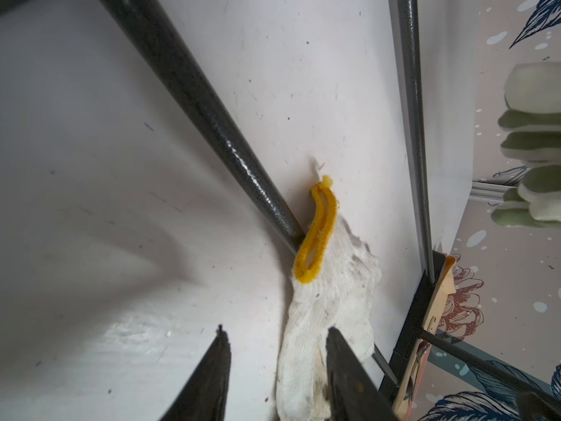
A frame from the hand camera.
Query: Camera distance of pixel (x=368, y=288)? (Unit: centimeters)
Result: 19.4 cm.
Query: Is pixel (x=92, y=56) at less than 15 cm from the camera?
Result: Yes.
Query: Find the depth of pixel (x=539, y=67). (Unit: centimeters)
Result: 15.4 cm.
Query: Pixel (x=284, y=102) is how far from the camera? (Unit: centimeters)
Result: 12.6 cm.
Query: What's the camera's distance to pixel (x=80, y=81)? (Unit: centimeters)
Result: 6.8 cm.
Query: How far is pixel (x=142, y=85) from pixel (x=539, y=67)? (Unit: centimeters)
Result: 23.2 cm.
Query: Tell me how far into the scene pixel (x=142, y=85) sits, measured from the camera. (Unit: centimeters)
Result: 7.9 cm.
Query: What's the camera depth reading for pixel (x=17, y=226)? (Unit: centimeters)
Result: 6.7 cm.
